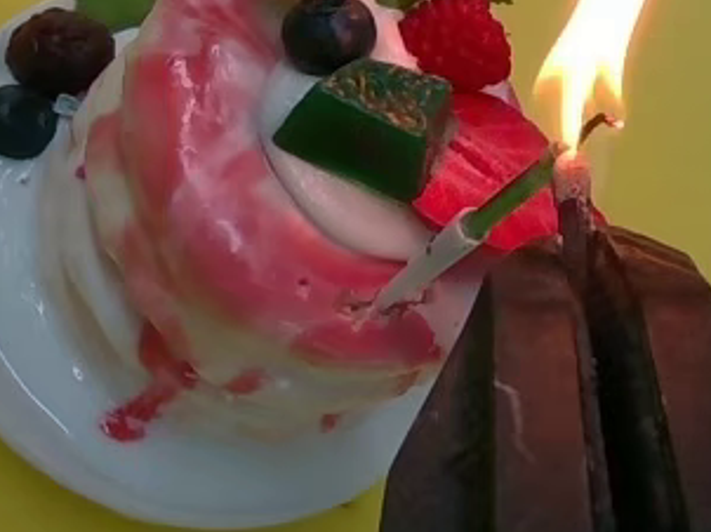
Query: distance from camera to the cake at (255, 196) in centimetres? Roughly is fine.
Result: 14 cm
Query: If you stretched a string from the match at (570, 196) straight to the cake at (255, 196), how long would it be in centimetres? Roughly is fine.
Result: 6 cm
Query: Find the distance between the burning candle at (457, 243) and the camera. (in centimetres) Roughly is fine.
Result: 13 cm
Query: Depth reading at the match at (570, 196) in centimetres? Roughly is fine.
Result: 10 cm
Query: what is distance between the surface at (636, 523) and the burning candle at (457, 243)
(in centimetres) Roughly is fine.
Result: 7 cm
